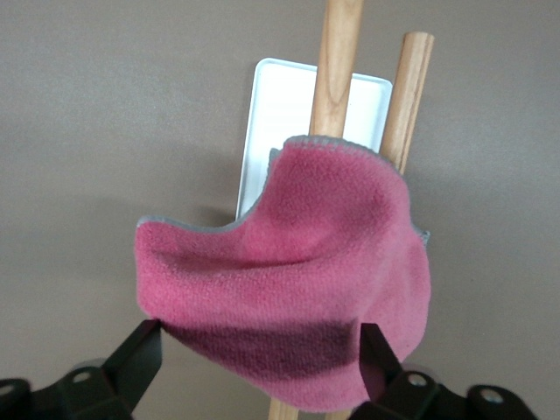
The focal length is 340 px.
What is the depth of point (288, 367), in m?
0.14
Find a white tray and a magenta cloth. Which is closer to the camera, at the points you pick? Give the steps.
White tray: at (284, 83), depth ≈ 25.7 cm
Magenta cloth: at (269, 293), depth ≈ 13.5 cm
Depths: 13.5 < 25.7
Answer: magenta cloth
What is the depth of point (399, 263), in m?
0.16
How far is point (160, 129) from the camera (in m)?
0.26
